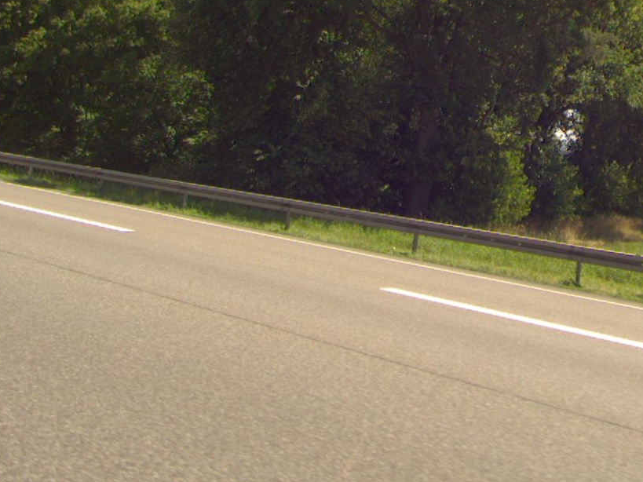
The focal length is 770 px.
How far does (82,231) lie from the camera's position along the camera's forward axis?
47.7ft

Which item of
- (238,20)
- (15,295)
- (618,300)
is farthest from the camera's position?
(238,20)

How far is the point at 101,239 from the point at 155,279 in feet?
13.7

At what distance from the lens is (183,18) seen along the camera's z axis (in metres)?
28.7

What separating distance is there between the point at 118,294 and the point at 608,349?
529cm

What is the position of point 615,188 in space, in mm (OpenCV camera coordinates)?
(19809, -3315, 49744)

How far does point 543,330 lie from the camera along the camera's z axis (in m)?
9.18

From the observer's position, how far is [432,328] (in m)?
8.46

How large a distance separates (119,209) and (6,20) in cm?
2112

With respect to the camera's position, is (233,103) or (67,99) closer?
(233,103)

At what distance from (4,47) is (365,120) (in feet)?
63.5

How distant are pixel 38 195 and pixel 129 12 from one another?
1348 centimetres

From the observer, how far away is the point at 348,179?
28581 mm

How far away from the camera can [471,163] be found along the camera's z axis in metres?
28.7

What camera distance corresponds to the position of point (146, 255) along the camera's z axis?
478 inches

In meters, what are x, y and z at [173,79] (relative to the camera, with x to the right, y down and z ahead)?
(-6.37, -6.92, 35.76)

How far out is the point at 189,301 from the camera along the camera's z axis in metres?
8.70

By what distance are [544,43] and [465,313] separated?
1936 cm

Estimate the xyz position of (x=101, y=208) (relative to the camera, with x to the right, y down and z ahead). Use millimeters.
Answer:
(-5375, -837, 20894)

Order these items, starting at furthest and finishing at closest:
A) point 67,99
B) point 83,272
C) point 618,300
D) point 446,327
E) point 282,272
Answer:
point 67,99 > point 618,300 > point 282,272 > point 83,272 > point 446,327

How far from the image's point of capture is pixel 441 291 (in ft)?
38.3

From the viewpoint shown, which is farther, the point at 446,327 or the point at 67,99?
the point at 67,99

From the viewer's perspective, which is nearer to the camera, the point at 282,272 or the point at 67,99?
the point at 282,272
